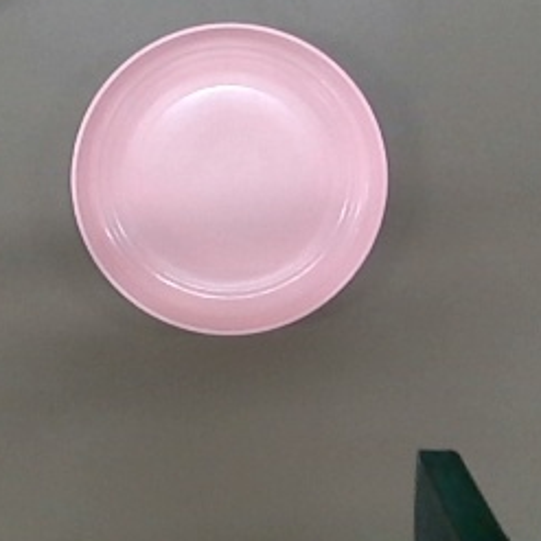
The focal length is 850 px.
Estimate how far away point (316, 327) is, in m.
0.572
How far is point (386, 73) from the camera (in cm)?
55.5
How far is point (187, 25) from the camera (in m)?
0.550
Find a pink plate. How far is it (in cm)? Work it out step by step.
Position in the image: (231, 150)
Edges: (73, 179), (386, 179)
Size in pixels = 386 − 73 = 313 px
Real size ≈ 19.7 cm
Distance from the camera = focal length × real size ÷ size in pixels = 850 × 19.7 ÷ 313 = 53.5 cm
